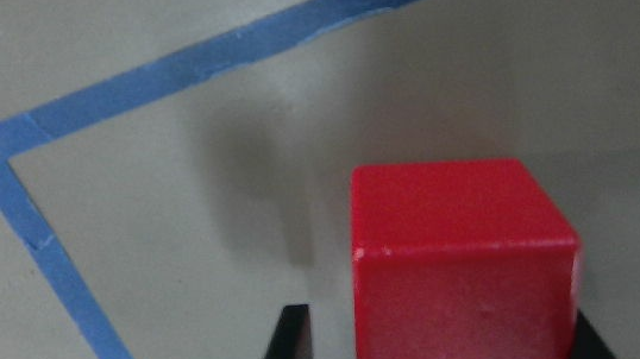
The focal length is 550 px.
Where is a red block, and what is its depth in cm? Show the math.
Pixel: (466, 252)
Edge pixels: (355, 286), (576, 286)
Span in the image = 576 − 355 = 221 px
Physical span ≈ 4.7 cm
Depth = focal length × physical span ÷ span in the image = 550 × 4.7 ÷ 221 = 11.7 cm
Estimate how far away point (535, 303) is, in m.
0.118
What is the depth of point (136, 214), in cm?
16.0
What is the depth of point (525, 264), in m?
0.116
